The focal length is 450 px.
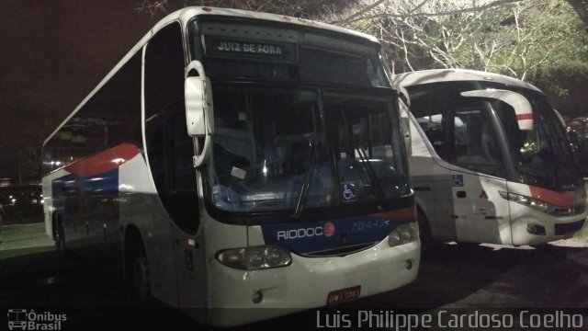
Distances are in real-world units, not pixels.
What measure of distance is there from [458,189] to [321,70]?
3576 mm

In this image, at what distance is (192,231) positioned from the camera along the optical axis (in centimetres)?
393

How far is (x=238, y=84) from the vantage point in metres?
3.89

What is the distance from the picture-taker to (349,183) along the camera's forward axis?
4301 millimetres

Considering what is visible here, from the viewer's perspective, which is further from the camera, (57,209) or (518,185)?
(57,209)

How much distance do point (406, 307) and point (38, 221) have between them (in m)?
22.1

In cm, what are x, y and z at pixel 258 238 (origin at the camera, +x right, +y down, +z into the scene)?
(-30, 62, 377)

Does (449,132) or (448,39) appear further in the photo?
(448,39)

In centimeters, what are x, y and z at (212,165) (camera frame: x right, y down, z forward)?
(-68, 0, 375)

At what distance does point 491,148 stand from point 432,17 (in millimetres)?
11460

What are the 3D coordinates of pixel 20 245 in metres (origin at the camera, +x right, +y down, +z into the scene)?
(-7.45, 2.19, 12.14)

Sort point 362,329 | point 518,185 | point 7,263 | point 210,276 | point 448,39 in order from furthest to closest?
point 448,39
point 7,263
point 518,185
point 362,329
point 210,276

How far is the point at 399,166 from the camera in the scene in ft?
15.5

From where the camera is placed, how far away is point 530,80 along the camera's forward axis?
19.9 m

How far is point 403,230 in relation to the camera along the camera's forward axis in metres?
4.62

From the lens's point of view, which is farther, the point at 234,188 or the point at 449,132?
the point at 449,132

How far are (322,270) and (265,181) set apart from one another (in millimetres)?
945

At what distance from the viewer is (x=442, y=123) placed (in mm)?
7297

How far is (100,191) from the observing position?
6660mm

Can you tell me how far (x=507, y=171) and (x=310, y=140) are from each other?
3.67 meters

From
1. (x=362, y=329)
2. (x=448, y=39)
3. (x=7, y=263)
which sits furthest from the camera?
(x=448, y=39)

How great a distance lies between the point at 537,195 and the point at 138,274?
17.9 ft

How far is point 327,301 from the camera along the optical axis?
4.03 meters
